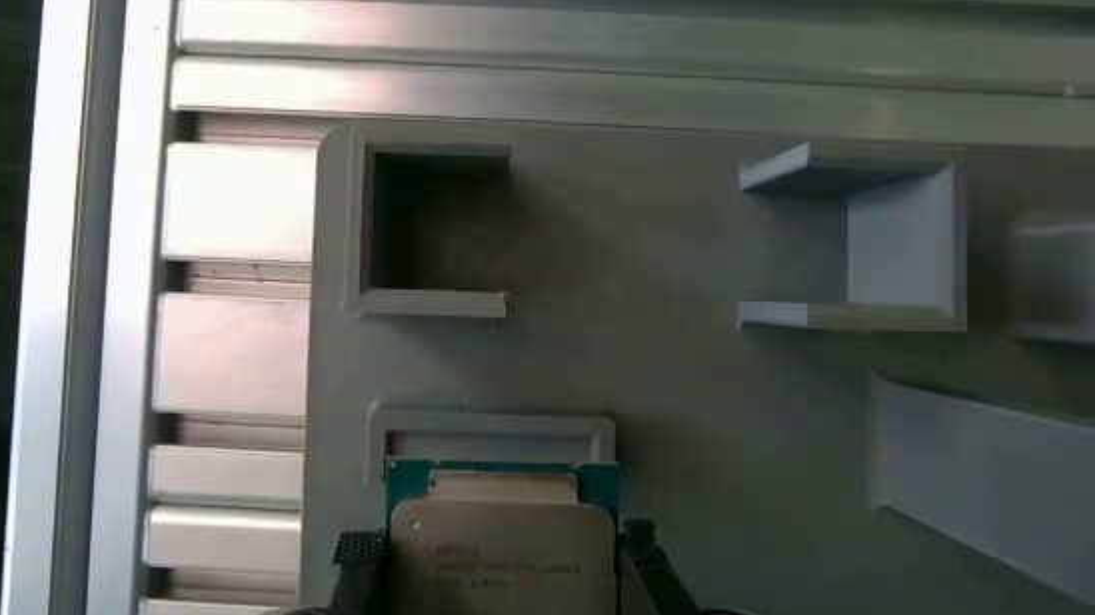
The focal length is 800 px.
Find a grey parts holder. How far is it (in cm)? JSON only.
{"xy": [898, 268], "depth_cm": 17.7}
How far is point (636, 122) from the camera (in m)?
0.208
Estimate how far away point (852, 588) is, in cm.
19.6
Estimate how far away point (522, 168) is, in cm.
20.2
